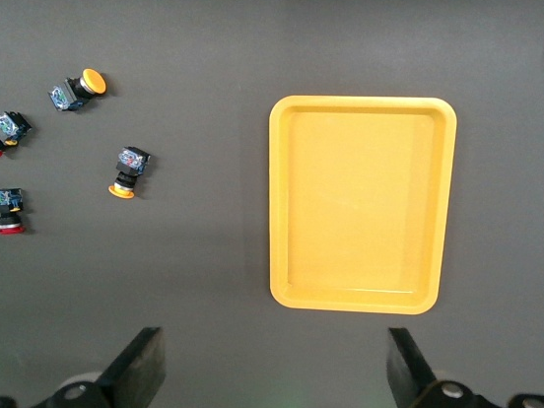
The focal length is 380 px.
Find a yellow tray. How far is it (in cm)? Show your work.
Position in the image: (362, 166)
Endpoints: (357, 311), (364, 98)
Apparent span = √((364 - 357)² + (311 - 98)²) = 213 px
True span ≈ 32.9 cm
Depth = focal length × true span / apparent span = 380 × 32.9 / 213 = 58.7 cm
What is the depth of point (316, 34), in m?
0.549
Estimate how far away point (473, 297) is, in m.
0.617
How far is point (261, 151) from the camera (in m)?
0.597
